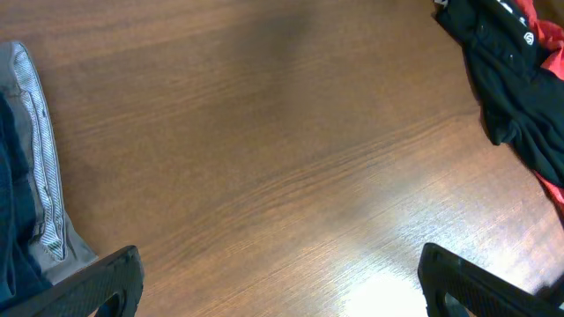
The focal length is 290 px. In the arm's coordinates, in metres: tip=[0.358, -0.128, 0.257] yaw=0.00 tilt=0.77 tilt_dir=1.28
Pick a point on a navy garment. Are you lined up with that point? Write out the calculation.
Navy garment: at (22, 282)
Going straight down, the gripper lands at: (222, 245)
Gap right in the image: about -0.167 m
Gap up in the image: about -0.029 m
Image right, in the arm's axes = (cos(yaw), sin(yaw)) = (cos(0.00), sin(0.00)) = (1.000, 0.000)
Image up, in the arm's axes = (-sin(yaw), cos(yaw)) = (0.000, 1.000)
Move = gap right * image right + gap up * image up = -0.167 * (1.000, 0.000) + (-0.029) * (0.000, 1.000) = (-0.167, -0.029) m
Goal = tip + move = (0.358, -0.128) + (-0.167, -0.029) = (0.191, -0.157) m
Length of the move = sqrt((-0.167)^2 + (-0.029)^2) = 0.169 m
Lined up (within 0.02 m)? 0.169 >= 0.02, so no
